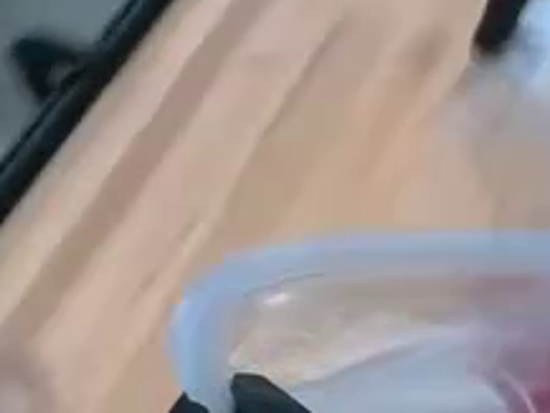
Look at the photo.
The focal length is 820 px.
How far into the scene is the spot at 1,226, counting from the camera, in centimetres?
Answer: 50.5
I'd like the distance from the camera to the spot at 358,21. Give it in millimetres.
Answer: 552
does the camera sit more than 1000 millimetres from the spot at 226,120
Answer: no
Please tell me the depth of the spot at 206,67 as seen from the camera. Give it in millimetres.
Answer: 563
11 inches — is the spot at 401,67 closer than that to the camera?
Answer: no
